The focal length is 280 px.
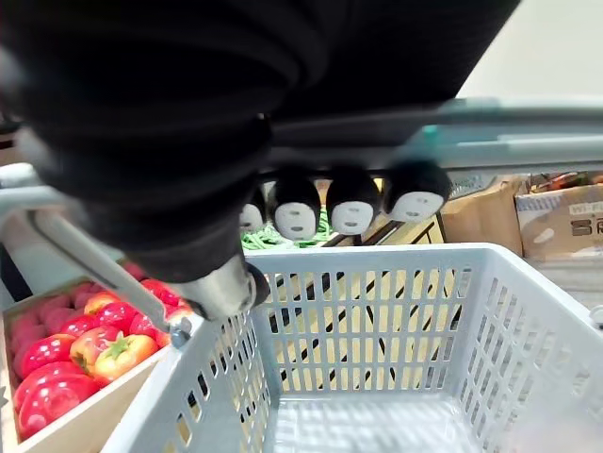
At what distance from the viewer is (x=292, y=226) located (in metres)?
0.09

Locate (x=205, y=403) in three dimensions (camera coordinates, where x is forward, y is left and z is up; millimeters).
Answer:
(184, 57, -108)

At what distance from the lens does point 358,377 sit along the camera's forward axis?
13.23 inches

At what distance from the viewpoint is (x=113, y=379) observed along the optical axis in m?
0.37

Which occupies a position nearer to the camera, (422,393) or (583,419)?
(583,419)

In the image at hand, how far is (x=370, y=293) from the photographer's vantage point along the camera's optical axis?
0.964ft

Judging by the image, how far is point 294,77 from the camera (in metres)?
0.06

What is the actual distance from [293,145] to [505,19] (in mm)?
51

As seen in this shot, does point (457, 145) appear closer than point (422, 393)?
Yes

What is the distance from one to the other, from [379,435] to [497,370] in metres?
0.14

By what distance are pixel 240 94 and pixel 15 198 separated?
0.272 feet

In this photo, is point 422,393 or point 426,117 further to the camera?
point 422,393

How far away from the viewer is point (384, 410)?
32.2 cm

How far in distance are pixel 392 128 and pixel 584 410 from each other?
0.20 m

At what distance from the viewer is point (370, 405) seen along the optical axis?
0.33 meters

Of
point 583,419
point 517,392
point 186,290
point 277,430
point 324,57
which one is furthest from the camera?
point 277,430

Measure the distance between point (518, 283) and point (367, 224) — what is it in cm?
20.7

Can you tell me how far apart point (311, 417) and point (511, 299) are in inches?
9.49

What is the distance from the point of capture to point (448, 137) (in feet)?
0.25

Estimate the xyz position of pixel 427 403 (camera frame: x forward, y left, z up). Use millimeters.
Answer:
(322, -151, -189)

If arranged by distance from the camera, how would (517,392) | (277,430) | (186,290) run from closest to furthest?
(186,290) → (517,392) → (277,430)

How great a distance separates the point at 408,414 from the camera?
0.31m

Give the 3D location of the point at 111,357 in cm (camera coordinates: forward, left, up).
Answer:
(38.6, 24.9, -16.3)
